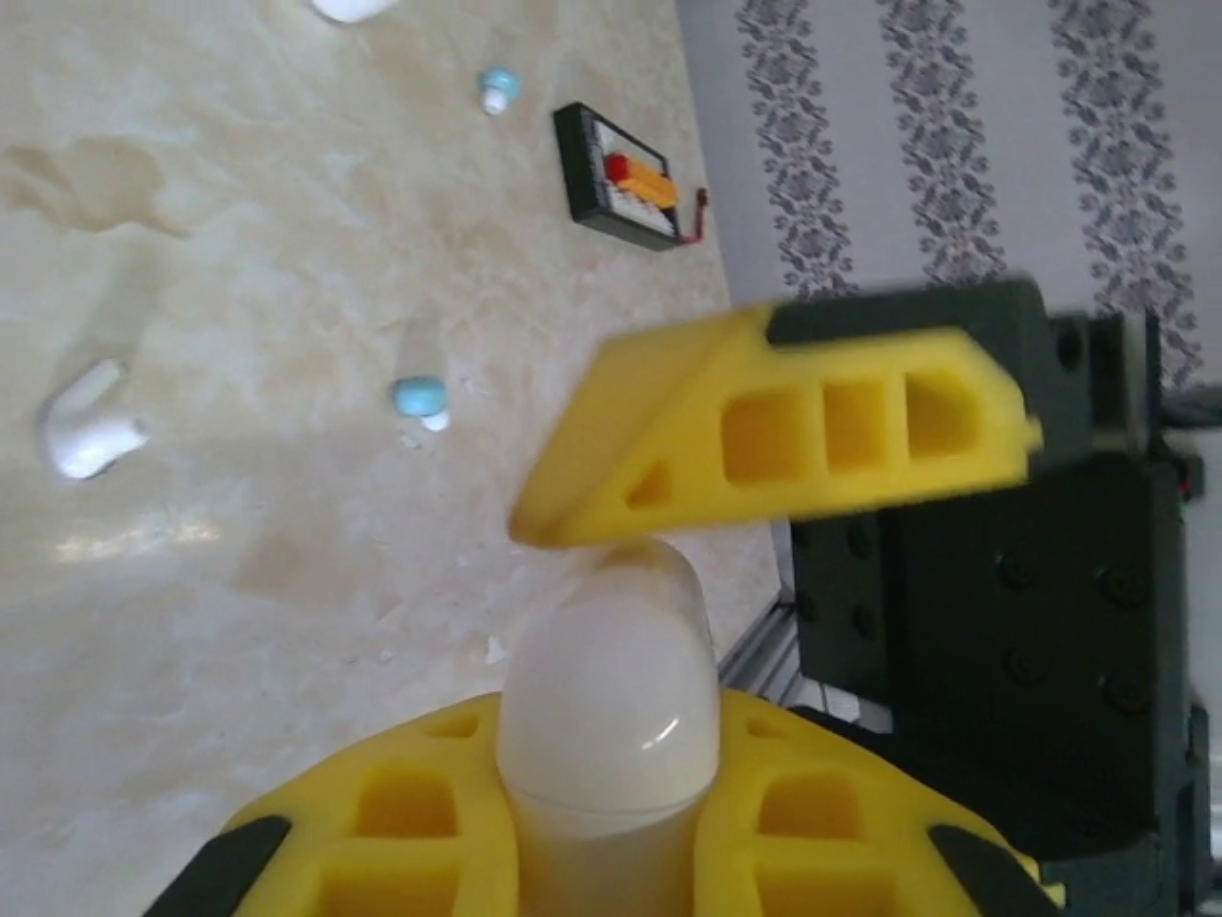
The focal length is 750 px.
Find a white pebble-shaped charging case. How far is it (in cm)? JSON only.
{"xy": [611, 698], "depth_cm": 6.6}
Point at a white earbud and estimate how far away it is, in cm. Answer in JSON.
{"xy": [86, 426], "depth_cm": 17.9}
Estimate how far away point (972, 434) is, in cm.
9.3
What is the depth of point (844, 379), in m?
0.089
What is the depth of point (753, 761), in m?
0.073
